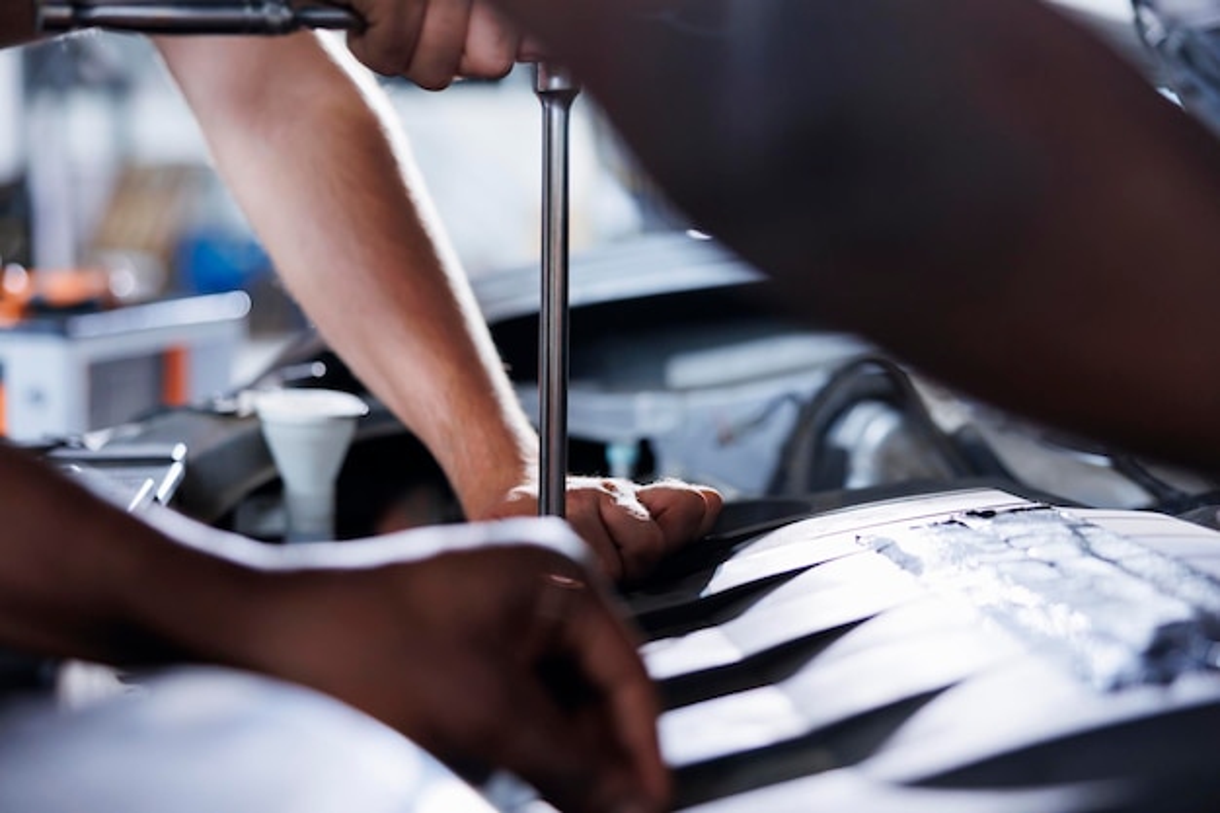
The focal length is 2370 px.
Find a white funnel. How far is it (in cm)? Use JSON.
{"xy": [308, 453], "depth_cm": 186.7}
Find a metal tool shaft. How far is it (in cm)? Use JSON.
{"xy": [554, 287], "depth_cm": 151.3}
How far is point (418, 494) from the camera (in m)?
2.060
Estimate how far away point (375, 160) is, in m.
1.996
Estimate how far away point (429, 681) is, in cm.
115.4
